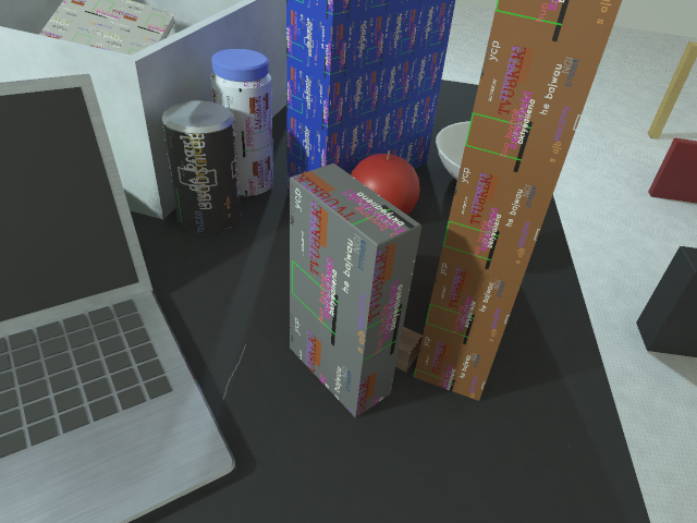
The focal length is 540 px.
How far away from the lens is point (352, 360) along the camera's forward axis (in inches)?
15.43

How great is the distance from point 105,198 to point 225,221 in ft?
0.450

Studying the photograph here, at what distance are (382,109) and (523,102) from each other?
1.104ft

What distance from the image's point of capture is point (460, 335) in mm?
408

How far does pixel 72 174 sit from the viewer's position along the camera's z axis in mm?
455

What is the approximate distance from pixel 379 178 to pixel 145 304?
0.260 m

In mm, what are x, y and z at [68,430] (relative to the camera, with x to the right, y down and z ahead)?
(-191, 116, 390)

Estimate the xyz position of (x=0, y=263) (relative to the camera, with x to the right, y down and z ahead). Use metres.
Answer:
(-0.268, 0.001, 0.444)

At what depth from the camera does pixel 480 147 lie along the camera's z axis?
1.036ft

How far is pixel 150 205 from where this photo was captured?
598 millimetres

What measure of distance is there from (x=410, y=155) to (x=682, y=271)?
1.150 meters

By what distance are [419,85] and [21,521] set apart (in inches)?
21.56

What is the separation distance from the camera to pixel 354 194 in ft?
1.164

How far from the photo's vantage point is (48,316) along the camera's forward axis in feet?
1.537

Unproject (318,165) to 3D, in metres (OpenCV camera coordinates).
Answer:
(-0.032, -0.105, 0.595)

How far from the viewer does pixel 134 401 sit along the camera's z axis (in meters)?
0.411

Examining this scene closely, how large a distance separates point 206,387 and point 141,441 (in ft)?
0.214

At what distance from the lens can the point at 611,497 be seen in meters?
0.383
